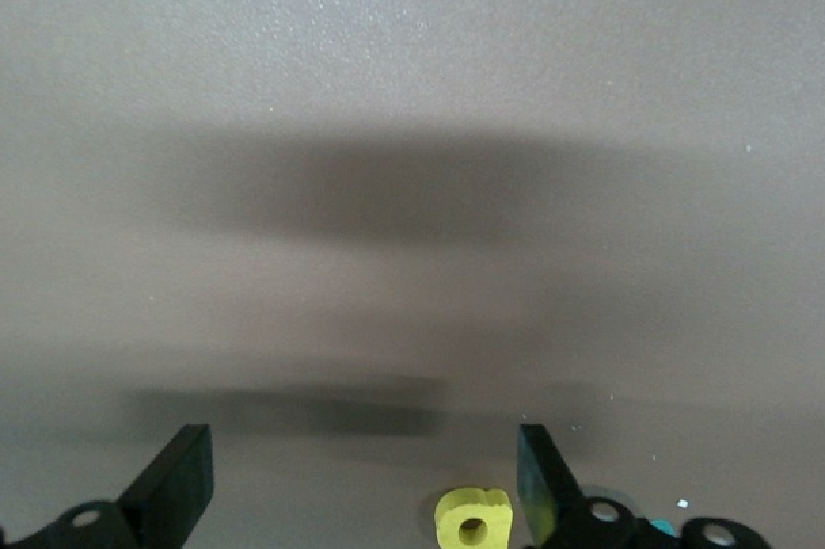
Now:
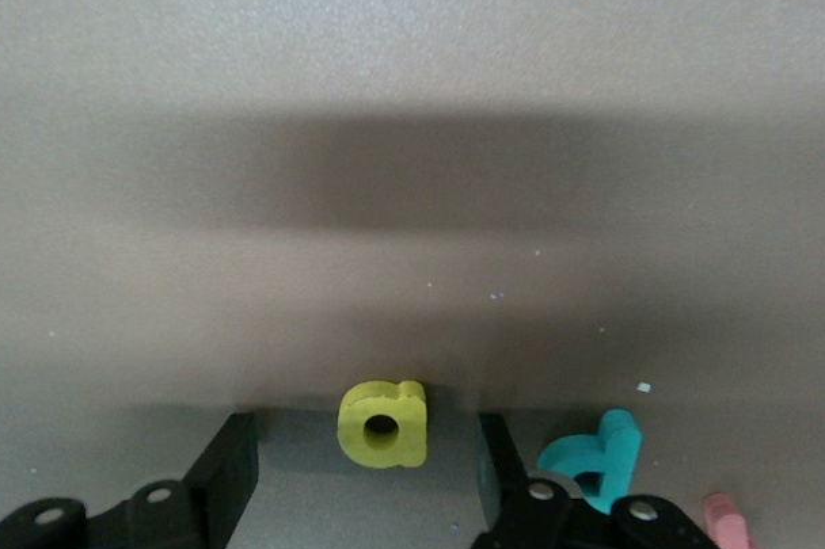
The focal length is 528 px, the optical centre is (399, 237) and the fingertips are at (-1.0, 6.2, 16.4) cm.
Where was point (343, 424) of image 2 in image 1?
[443, 525]
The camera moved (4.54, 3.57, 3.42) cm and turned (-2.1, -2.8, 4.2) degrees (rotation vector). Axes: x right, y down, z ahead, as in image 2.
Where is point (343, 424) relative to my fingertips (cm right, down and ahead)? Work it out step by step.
In image 1: (443, 525)
Lens distortion: small
Without the rotation = (443, 525) rotated by (2.1, 2.8, -4.2) degrees = (488, 497)
Parallax in x = 488 − 343 = 145 px
Pixels from centre = 488 − 399 = 89 px
Depth = (focal length × move right − pixels from centre × move ahead) ÷ parallax = (528 × 4.54 − 89 × 3.42) ÷ 145 = (2397.12 − 304.38) ÷ 145 = 2092.74 ÷ 145 = 14.4 cm
Right of the camera = (x − centre x) × depth ÷ focal length = (343 − 399) × 14.4 ÷ 528 = -1.5 cm
Down from the camera = (y − centre y) × depth ÷ focal length = (424 − 237) × 14.4 ÷ 528 = 5.1 cm
From the fingertips = (right, down, depth) − fingertips = (-1.5, 5.1, 14.4) − (-1.0, 6.2, 16.4) = (-0.5, -1.1, -2.0) cm
Between the fingers? maybe
